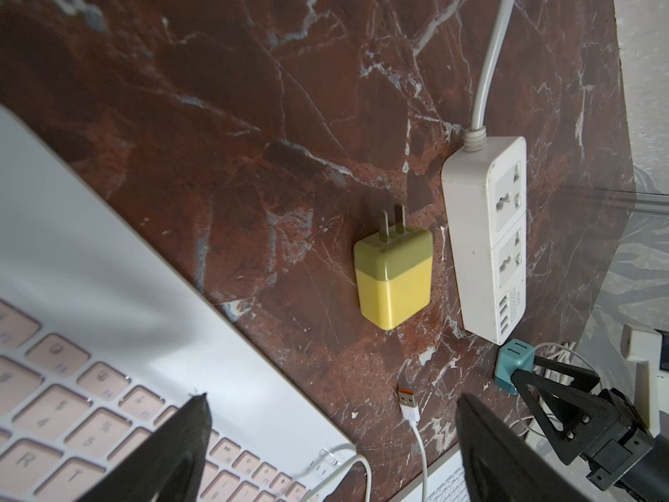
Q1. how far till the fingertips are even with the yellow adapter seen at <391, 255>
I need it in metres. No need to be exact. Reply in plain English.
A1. The yellow adapter seen at <391, 255> lies ahead of the gripper tips, along the gripper axis, by 0.06m.

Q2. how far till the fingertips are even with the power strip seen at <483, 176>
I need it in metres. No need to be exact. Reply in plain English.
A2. The power strip seen at <483, 176> lies ahead of the gripper tips, along the gripper axis, by 0.11m.

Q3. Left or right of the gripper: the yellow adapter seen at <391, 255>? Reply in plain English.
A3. Measured against the claw, the yellow adapter seen at <391, 255> lies right.

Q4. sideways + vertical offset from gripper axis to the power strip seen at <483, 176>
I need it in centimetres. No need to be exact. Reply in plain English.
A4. To center the power strip seen at <483, 176> on the tool axis, the gripper moves 9cm to the right and 5cm up.

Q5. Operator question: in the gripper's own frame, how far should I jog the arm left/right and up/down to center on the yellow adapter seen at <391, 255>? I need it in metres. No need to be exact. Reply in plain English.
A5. In the gripper's own frame, pointing the fingers straight at the yellow adapter seen at <391, 255> calls for a shift of 0.03m to the right and 0.02m up.

